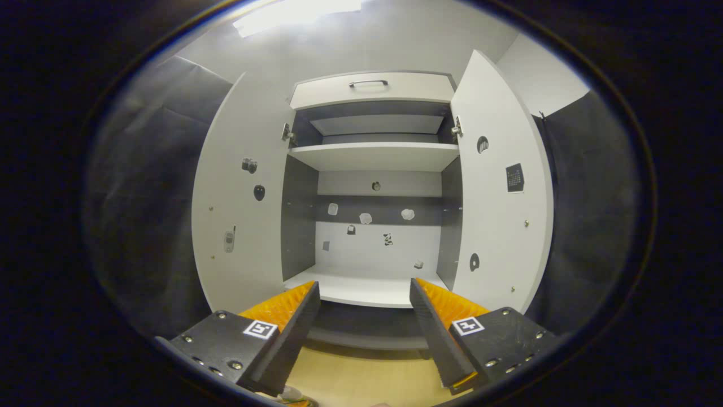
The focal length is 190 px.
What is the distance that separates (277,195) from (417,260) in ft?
1.90

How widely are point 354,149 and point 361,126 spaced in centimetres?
24.7

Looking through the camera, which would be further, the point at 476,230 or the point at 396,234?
the point at 396,234

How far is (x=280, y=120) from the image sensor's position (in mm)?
390

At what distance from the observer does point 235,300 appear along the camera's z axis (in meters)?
0.26

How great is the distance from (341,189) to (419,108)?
456mm

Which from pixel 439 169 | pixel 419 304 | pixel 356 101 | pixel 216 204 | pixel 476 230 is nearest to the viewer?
pixel 419 304

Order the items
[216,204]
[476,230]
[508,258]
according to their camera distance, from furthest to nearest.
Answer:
[476,230], [216,204], [508,258]

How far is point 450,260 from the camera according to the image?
0.49 m

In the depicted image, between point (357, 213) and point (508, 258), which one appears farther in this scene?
point (357, 213)

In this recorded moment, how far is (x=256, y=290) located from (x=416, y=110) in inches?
27.80

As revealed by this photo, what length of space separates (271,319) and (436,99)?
0.59m

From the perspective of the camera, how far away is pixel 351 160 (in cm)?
56.4

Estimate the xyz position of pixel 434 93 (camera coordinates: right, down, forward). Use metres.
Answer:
(0.208, -0.375, 0.395)

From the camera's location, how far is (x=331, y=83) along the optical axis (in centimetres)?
45.1

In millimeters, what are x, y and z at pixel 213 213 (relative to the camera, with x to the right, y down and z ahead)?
(-250, 11, 230)

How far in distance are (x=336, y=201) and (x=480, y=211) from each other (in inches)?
21.56

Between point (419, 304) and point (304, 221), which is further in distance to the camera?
point (304, 221)

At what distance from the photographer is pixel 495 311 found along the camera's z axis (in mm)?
64

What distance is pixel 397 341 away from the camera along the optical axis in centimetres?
47.0

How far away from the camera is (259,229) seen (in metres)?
0.36

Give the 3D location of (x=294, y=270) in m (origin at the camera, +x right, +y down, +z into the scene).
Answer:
(-0.232, 0.244, 0.557)

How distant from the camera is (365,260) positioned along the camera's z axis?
71.0 centimetres
